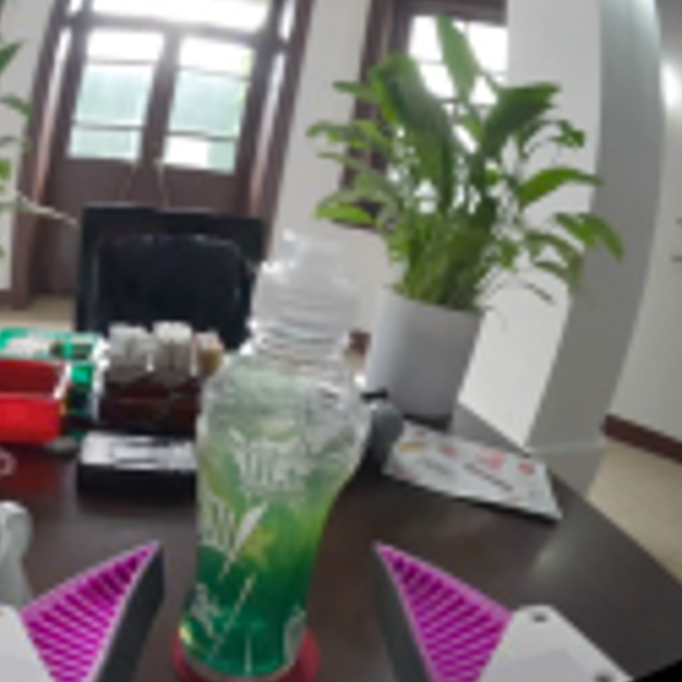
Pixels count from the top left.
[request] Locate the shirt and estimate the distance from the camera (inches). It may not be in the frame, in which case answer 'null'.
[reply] null
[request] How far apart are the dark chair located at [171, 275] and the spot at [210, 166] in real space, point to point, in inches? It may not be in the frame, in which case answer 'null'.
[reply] Straight line: 112.3 inches.
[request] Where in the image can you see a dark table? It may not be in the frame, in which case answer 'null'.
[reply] [581, 564]
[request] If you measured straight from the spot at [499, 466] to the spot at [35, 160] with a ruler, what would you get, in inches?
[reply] I'd say 134.2 inches.
